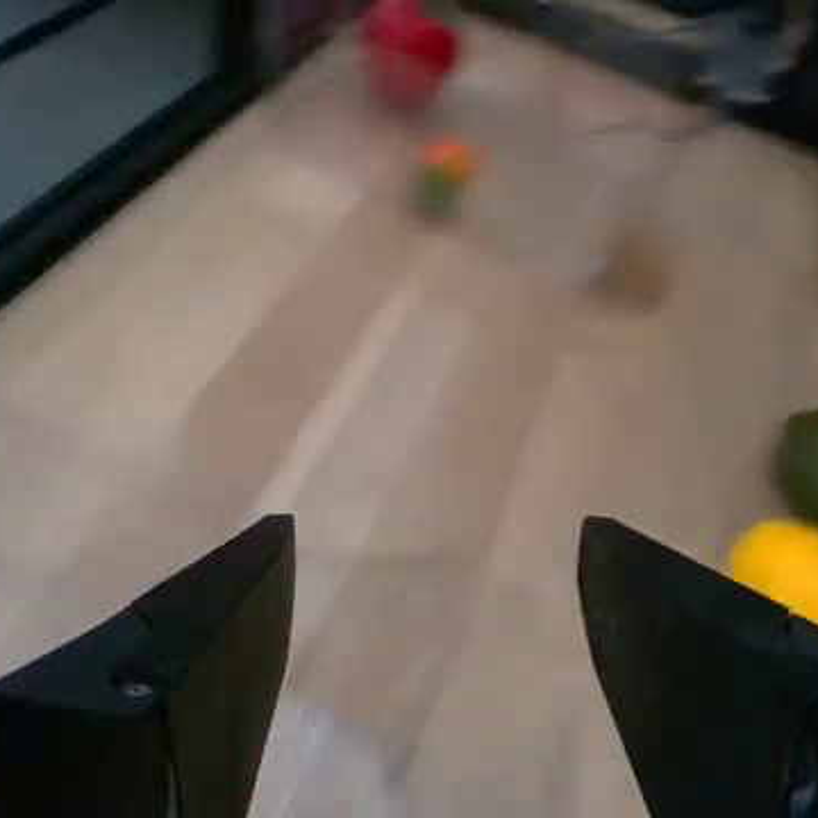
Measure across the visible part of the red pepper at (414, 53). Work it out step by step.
Physical size ~ 6.0 cm
Edges: (366, 53), (457, 53)
Apparent size = 457 - 366 = 91 px
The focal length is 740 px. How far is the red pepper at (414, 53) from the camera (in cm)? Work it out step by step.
Depth = focal length * physical size / apparent size = 740 * 6.0 / 91 = 48.8 cm
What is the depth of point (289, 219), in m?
0.418
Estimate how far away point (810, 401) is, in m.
0.407
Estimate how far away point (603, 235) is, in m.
0.469
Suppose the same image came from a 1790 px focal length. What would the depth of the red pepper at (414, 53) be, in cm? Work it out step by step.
Depth = focal length * physical size / apparent size = 1790 * 6.0 / 91 = 118.0 cm
